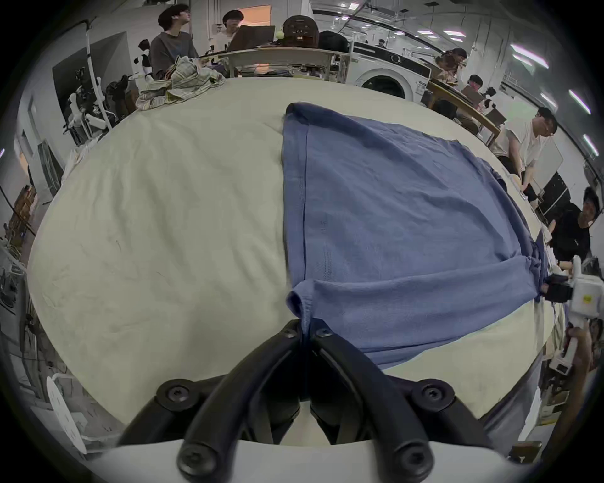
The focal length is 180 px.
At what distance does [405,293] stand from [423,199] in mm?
139

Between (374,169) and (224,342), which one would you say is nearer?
(224,342)

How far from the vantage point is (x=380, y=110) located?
1.287 ft

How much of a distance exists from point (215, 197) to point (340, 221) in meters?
0.132

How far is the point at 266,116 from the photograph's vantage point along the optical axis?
281 millimetres

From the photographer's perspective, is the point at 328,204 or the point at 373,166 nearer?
the point at 328,204

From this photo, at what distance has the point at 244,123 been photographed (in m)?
0.261

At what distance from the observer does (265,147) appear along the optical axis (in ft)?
0.733

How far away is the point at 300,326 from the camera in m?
0.099

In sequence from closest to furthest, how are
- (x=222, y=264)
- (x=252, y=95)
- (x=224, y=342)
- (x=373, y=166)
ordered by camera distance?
(x=224, y=342) < (x=222, y=264) < (x=373, y=166) < (x=252, y=95)

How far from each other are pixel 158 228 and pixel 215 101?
42.0cm

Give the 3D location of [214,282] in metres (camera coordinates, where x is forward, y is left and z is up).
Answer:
(0.133, 0.072, -0.033)

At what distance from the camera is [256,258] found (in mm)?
147

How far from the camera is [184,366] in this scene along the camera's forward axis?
104mm

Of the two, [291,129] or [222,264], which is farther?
[291,129]

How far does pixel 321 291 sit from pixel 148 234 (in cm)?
18.5

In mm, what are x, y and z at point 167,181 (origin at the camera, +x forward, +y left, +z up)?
(183, 177, 80)

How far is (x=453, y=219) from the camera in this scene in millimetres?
190

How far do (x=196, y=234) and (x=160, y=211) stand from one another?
67mm

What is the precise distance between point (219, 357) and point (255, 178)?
181mm

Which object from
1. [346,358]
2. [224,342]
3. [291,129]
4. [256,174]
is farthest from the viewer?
[291,129]

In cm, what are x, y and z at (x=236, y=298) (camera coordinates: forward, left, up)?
(13.0, 5.2, -4.4)

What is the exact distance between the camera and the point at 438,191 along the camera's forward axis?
0.707 feet
